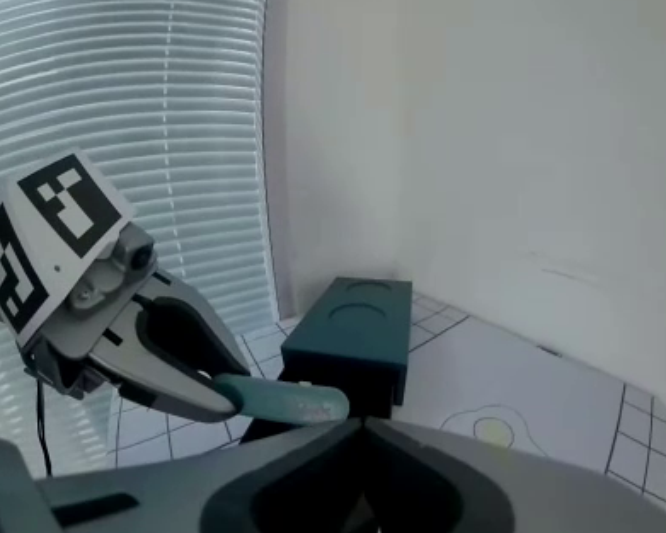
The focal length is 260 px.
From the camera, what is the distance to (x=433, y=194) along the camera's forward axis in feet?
1.604

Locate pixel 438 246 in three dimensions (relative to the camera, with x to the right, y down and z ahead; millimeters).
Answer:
(215, -45, 500)

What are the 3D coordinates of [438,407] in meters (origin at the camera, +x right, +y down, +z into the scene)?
(0.121, 0.164, 0.255)

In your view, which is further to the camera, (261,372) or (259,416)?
(261,372)

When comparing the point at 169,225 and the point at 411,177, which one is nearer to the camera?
the point at 169,225

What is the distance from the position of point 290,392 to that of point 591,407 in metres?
0.362

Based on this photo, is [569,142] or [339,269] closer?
[569,142]

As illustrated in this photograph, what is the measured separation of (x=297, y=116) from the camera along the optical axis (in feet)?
1.398

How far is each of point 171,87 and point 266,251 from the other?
31.9 cm

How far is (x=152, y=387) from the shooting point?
12.5cm

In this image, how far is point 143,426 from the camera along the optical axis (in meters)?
0.247

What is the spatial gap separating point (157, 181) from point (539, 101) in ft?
1.936

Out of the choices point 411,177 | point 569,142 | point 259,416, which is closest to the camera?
point 259,416

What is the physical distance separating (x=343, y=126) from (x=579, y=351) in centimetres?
57.5

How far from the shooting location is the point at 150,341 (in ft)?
0.468

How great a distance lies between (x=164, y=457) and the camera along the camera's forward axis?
0.689 ft

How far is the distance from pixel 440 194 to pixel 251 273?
1.296 ft

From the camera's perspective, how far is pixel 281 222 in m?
0.453

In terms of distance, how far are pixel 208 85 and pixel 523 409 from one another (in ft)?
2.132

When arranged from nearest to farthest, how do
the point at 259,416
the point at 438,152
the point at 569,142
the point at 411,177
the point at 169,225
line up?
the point at 259,416
the point at 569,142
the point at 169,225
the point at 438,152
the point at 411,177

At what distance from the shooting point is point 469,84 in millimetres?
372

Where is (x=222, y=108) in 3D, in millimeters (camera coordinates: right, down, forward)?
(-187, -265, 392)

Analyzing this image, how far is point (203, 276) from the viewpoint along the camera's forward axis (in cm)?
43.8
